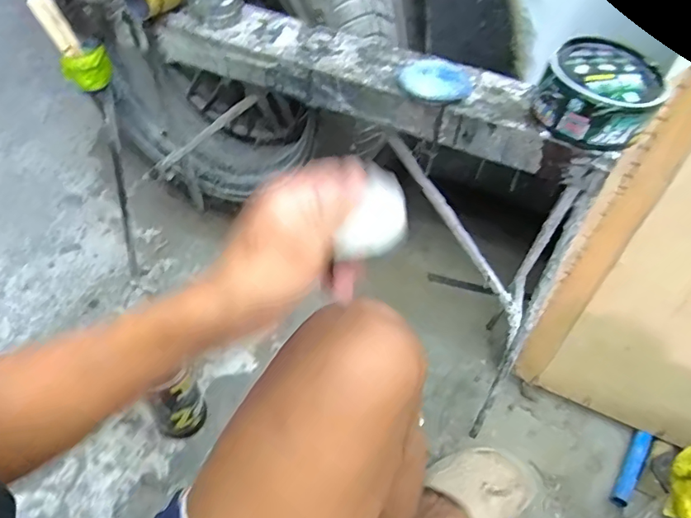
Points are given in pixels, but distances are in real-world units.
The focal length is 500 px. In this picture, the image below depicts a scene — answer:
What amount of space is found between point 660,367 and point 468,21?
605mm

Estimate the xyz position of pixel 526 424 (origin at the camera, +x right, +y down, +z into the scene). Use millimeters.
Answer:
(316, 290, 871)

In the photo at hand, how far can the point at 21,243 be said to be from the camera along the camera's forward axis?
3.374 feet

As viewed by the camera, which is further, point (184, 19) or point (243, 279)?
point (184, 19)

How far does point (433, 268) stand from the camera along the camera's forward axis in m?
1.056

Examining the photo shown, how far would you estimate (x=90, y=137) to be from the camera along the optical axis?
1257 millimetres

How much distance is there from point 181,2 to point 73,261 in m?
0.630

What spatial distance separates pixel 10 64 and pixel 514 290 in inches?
58.94

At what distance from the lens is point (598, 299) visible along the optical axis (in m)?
0.736

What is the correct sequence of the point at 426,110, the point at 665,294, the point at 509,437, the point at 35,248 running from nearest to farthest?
1. the point at 426,110
2. the point at 665,294
3. the point at 509,437
4. the point at 35,248

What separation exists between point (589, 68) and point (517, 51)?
269mm

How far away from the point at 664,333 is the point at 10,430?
796mm

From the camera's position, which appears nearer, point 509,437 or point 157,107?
point 509,437

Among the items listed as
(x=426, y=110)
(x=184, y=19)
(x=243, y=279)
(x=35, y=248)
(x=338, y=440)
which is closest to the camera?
(x=243, y=279)

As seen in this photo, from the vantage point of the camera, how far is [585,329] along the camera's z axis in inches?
30.71

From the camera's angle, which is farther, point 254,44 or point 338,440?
point 254,44

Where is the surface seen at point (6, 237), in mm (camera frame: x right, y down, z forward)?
(-703, -43, 1031)

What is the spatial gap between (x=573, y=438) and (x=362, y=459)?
0.656 metres

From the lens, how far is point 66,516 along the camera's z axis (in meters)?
0.727

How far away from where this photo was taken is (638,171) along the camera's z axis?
0.611m

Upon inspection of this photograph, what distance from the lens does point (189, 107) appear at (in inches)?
43.23

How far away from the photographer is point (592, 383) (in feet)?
2.752

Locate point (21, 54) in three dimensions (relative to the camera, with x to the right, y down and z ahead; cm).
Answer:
(-94.0, -59.4, 144.3)
